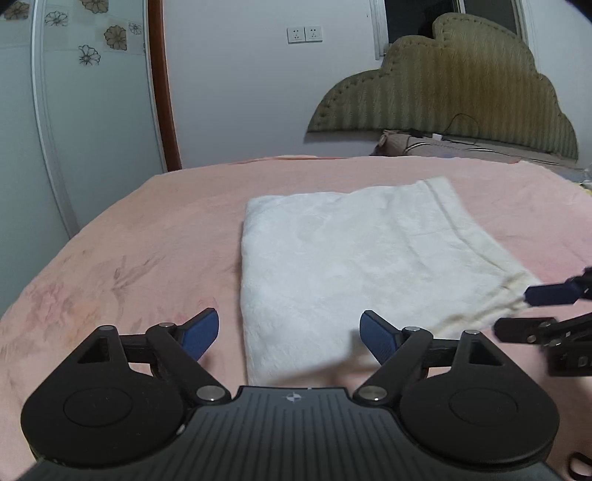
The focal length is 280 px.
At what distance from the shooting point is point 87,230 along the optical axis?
1.230 ft

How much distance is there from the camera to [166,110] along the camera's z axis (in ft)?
4.614

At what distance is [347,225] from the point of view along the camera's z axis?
259 millimetres

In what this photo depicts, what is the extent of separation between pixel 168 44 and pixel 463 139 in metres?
1.861

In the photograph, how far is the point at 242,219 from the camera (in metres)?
0.382

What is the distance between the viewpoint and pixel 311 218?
27.1cm

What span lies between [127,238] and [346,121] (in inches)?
50.60

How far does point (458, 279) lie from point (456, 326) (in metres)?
0.050

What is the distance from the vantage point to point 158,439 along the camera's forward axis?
45 millimetres

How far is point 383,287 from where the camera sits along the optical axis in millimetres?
202

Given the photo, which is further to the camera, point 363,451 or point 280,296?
point 280,296

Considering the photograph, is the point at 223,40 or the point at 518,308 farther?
the point at 223,40

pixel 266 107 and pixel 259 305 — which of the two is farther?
pixel 266 107

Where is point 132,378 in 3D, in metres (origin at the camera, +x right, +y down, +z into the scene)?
(-0.045, 0.036, 0.062)

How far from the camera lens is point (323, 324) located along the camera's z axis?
17.4 cm

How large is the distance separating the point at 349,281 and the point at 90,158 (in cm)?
116.4

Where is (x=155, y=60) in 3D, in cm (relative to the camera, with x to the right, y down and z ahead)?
(-83.0, -114.0, 122.4)
